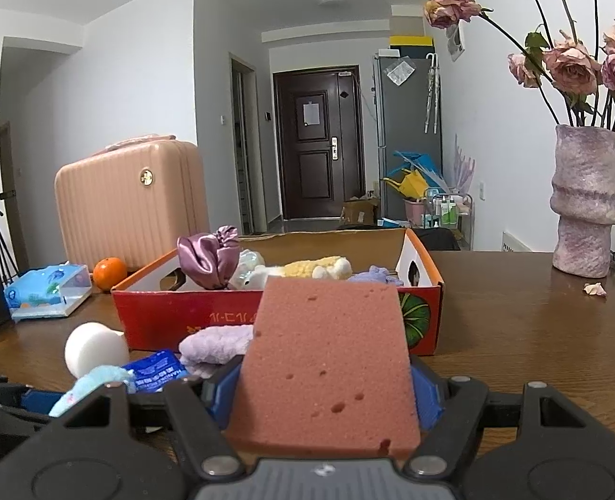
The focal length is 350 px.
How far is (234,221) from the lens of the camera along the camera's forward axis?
3561 mm

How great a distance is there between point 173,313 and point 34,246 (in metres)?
4.457

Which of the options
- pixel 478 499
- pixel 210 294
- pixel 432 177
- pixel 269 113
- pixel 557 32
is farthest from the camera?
pixel 269 113

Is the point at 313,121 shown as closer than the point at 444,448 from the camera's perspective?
No

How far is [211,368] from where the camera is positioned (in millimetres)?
273

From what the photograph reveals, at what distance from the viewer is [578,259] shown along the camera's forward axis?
44.3 centimetres

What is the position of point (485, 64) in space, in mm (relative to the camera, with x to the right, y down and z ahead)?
(870, -957, 1440)

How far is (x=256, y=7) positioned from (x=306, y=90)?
148.8 cm

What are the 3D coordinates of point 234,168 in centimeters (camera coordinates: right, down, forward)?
(-74.9, -83.8, 353.4)

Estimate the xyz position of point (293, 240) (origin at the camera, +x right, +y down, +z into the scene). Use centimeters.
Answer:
(-2.1, -1.4, 52.4)

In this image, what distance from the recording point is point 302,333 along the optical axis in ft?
0.460

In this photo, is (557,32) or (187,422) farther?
(557,32)

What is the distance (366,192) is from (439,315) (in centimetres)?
465.2

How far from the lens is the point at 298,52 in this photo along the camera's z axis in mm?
4352

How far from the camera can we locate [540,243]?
41.00 inches

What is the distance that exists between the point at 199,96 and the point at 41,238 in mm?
2585

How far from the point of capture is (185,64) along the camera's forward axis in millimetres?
2551

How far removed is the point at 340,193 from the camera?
4.869m

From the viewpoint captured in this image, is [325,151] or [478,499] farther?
[325,151]

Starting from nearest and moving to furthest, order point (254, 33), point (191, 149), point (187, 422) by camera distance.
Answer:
point (187, 422)
point (191, 149)
point (254, 33)

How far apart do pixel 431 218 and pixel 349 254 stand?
67.64 inches

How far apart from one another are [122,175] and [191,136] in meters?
2.400

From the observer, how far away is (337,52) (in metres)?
4.265
